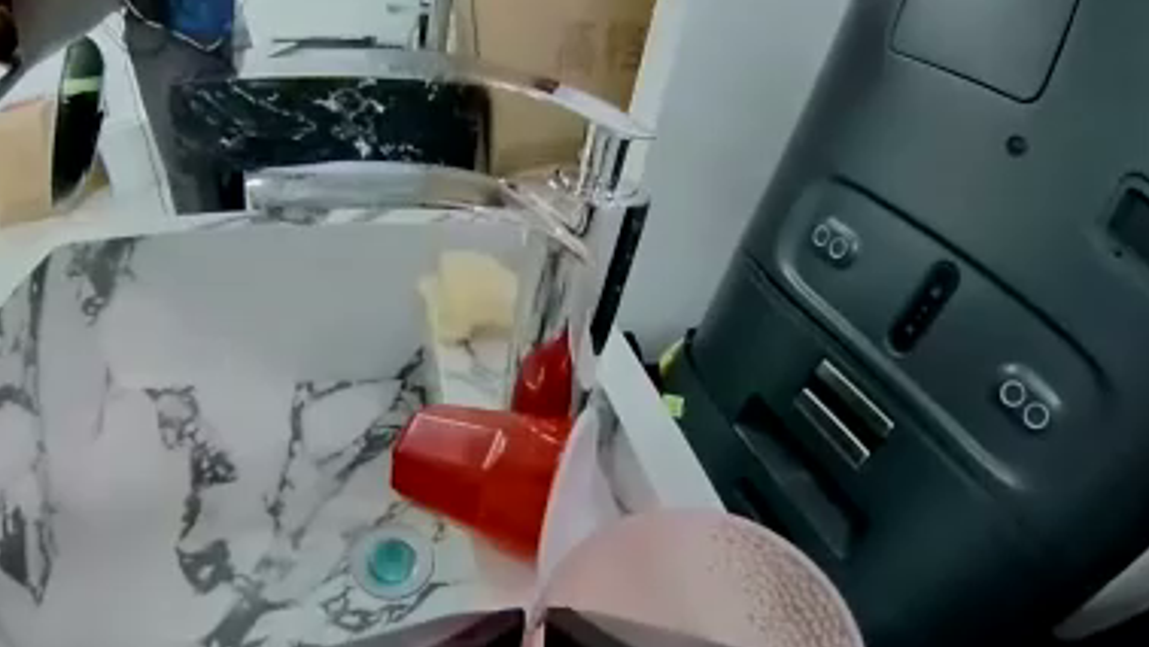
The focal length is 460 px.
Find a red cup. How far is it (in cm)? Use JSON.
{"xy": [472, 472], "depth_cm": 19.1}
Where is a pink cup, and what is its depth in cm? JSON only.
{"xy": [718, 593], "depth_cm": 13.4}
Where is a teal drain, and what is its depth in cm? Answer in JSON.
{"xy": [387, 563], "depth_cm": 34.7}
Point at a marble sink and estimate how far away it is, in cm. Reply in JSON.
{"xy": [123, 420], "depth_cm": 37.2}
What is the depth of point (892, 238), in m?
0.373
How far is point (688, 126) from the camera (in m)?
0.640
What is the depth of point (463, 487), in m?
0.193
